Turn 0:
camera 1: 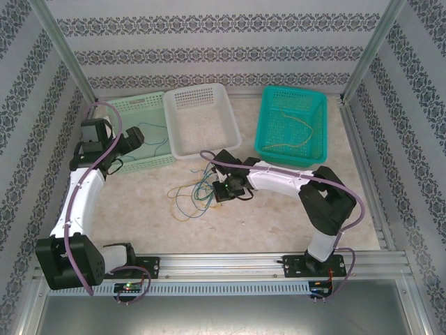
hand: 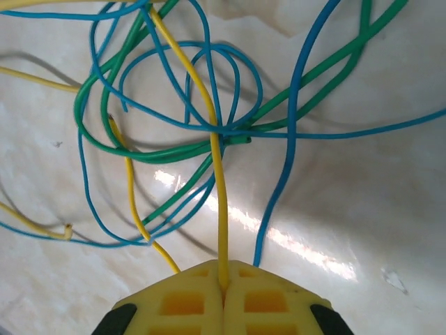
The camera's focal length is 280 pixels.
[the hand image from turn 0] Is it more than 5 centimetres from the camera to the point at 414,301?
yes

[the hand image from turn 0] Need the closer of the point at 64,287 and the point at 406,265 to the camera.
point at 406,265

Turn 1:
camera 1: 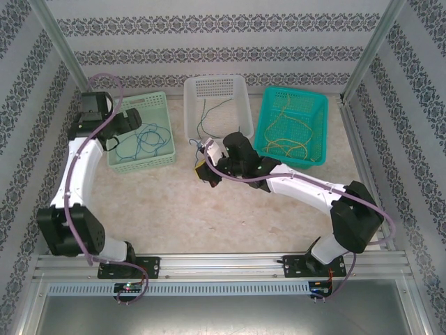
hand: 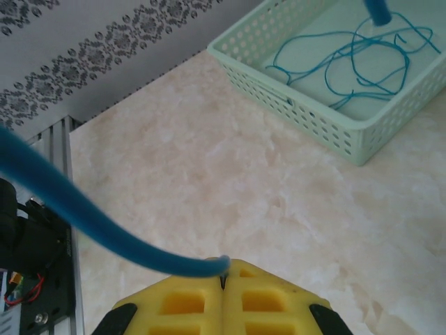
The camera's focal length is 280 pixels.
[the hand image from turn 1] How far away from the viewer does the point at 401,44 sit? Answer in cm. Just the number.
36.6

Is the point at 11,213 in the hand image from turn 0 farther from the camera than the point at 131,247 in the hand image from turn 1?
yes

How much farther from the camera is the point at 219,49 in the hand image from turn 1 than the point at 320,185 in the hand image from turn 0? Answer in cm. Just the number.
27.6

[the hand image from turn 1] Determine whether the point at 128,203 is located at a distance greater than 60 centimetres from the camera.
no

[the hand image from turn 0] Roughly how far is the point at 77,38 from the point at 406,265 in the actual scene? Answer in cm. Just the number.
17.8

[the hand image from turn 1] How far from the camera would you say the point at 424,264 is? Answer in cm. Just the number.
23.1

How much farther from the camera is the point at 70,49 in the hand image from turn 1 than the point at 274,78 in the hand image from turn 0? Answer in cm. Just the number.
39.2

